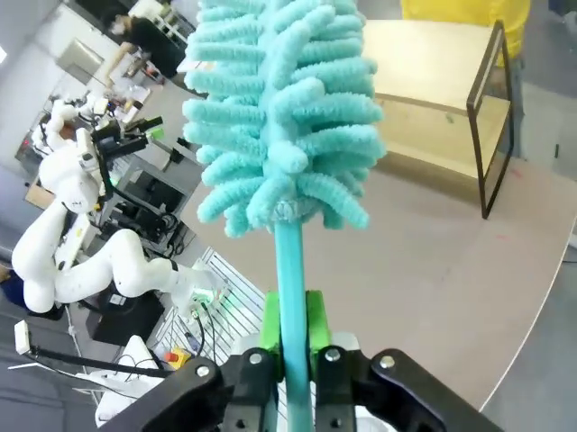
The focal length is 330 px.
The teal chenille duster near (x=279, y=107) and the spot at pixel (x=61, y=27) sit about 7084 millimeters from each other.
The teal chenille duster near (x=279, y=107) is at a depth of 100 millimeters.
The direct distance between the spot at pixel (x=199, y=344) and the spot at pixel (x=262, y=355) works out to 1145 millimeters.
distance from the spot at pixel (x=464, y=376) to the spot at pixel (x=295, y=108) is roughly 639 millimeters
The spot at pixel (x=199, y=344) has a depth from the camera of 1120 millimeters.
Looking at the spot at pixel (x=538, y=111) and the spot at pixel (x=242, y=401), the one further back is the spot at pixel (x=538, y=111).
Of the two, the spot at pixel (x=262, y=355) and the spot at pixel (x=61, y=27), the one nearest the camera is the spot at pixel (x=262, y=355).
